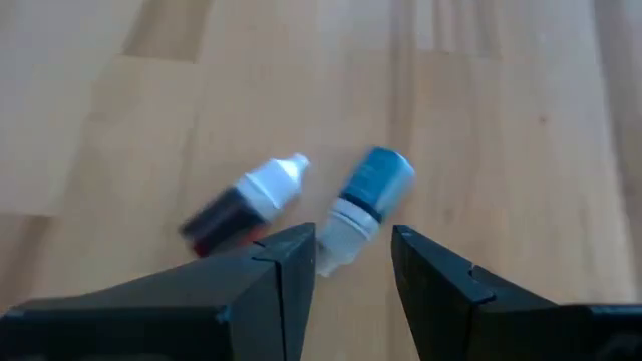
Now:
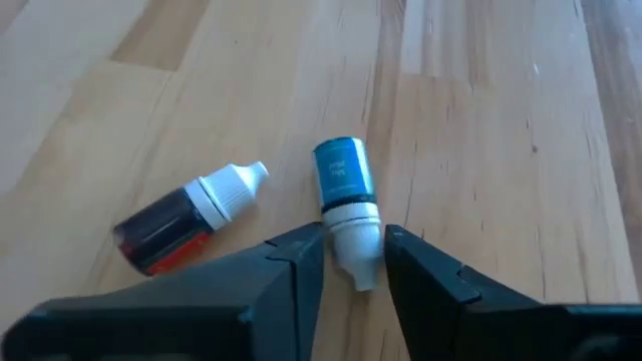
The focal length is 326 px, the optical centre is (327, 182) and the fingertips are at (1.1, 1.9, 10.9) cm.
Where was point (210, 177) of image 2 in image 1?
[258, 175]
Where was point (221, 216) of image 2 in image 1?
[272, 207]
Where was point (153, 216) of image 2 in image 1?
[213, 215]
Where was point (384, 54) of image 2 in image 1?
[399, 31]
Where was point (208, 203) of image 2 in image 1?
[259, 197]
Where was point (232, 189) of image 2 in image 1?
[279, 182]
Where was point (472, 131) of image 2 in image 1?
[486, 105]
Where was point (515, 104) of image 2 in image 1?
[523, 74]
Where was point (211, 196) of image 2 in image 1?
[261, 191]
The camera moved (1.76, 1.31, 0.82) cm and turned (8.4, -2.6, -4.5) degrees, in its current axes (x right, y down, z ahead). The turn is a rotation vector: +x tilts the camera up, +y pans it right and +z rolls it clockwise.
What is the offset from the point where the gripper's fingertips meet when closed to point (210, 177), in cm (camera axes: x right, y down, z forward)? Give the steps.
Match in image 1: (258, 175)
Lens distortion: small
Without the rotation = (258, 175) rotated by (-8.4, 2.6, 4.5) degrees = (272, 218)
Disparity in x = 272 - 210 = 62 px
Pixels from centre = 272 - 327 = -55 px
Depth = (focal length * move right - pixels from centre * move ahead) / disparity = (326 * 1.76 - (-55) * 0.82) / 62 = (573.76 - (-45.1)) / 62 = 618.86 / 62 = 10.0 cm
Right of the camera = (x - centre x) * depth / focal length = (210 - 327) * 10.0 / 326 = -3.6 cm
Down from the camera = (y - centre y) * depth / focal length = (177 - 182) * 10.0 / 326 = -0.2 cm
Offset = (right, down, depth) - fingertips = (-3.6, -0.2, 10.0) - (1.1, 1.9, 10.9) = (-4.7, -2.1, -0.9) cm
If I closed now, would that point be between the fingertips? no
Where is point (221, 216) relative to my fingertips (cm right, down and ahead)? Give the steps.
Match in image 1: (272, 207)
Lens distortion: small
Without the rotation = (272, 207) rotated by (-8.4, 2.6, 4.5) degrees = (282, 252)
Disparity in x = 282 - 221 = 61 px
Pixels from centre = 282 - 327 = -45 px
Depth = (focal length * move right - pixels from centre * move ahead) / disparity = (326 * 1.76 - (-45) * 0.82) / 61 = (573.76 - (-36.9)) / 61 = 610.66 / 61 = 10.0 cm
Right of the camera = (x - centre x) * depth / focal length = (221 - 327) * 10.0 / 326 = -3.3 cm
Down from the camera = (y - centre y) * depth / focal length = (216 - 182) * 10.0 / 326 = 1.0 cm
Offset = (right, down, depth) - fingertips = (-3.3, 1.0, 10.0) - (1.1, 1.9, 10.9) = (-4.4, -0.9, -0.9) cm
If I closed now, would that point be between the fingertips? maybe
